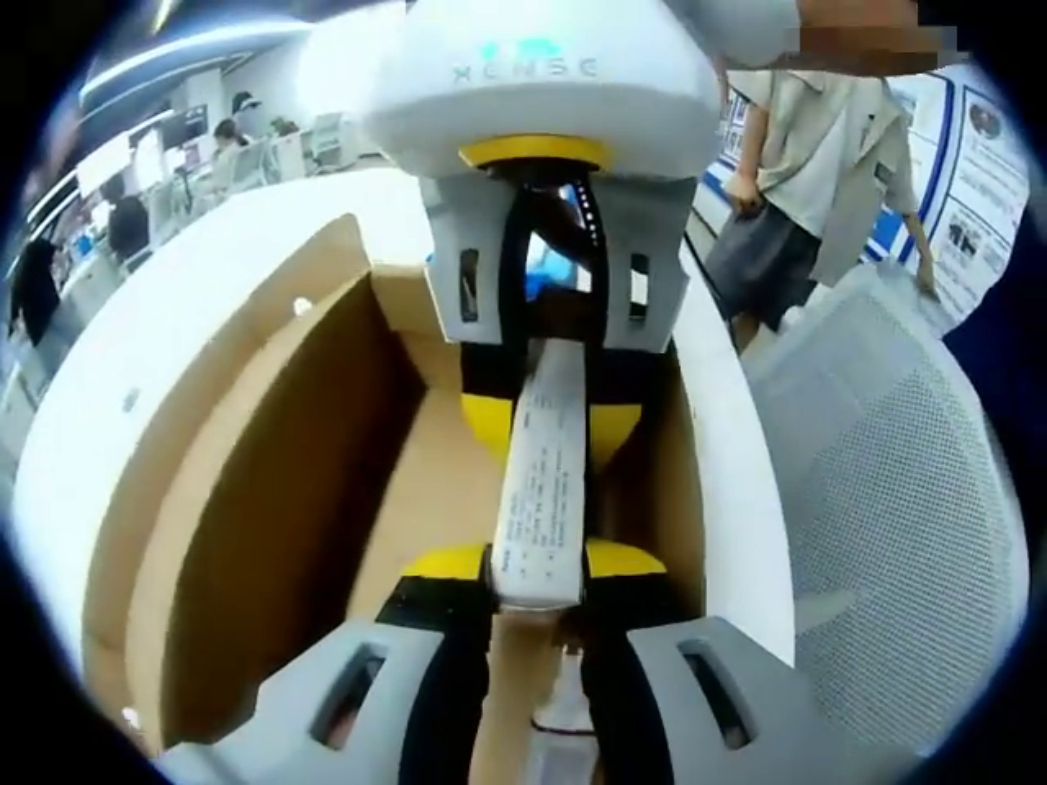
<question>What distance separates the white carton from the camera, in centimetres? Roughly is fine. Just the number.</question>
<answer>11</answer>
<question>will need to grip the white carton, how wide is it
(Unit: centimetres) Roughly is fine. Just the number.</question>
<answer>3</answer>
